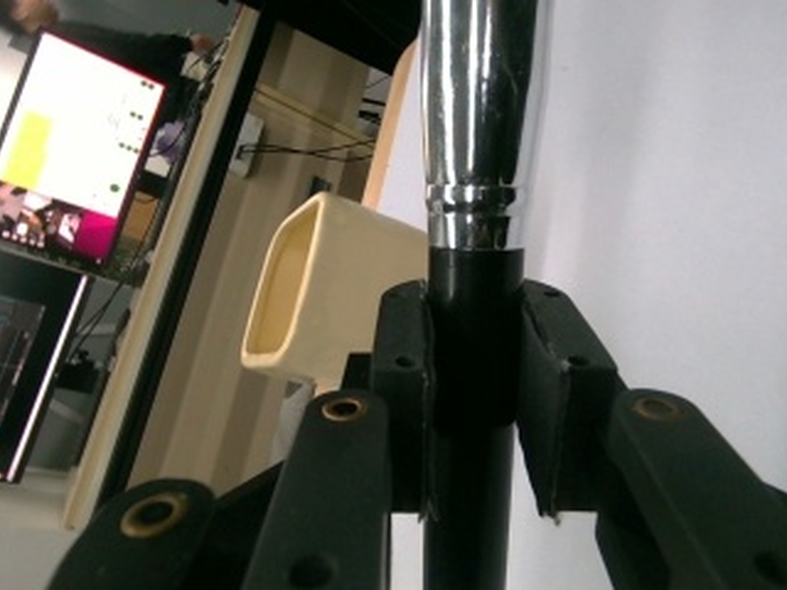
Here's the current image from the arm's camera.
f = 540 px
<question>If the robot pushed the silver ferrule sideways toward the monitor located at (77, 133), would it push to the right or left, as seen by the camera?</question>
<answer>Left.</answer>
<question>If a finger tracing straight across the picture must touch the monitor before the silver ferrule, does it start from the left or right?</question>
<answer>Left.</answer>
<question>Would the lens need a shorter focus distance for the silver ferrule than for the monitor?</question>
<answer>Yes.</answer>
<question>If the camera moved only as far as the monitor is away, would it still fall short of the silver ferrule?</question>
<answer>No.</answer>
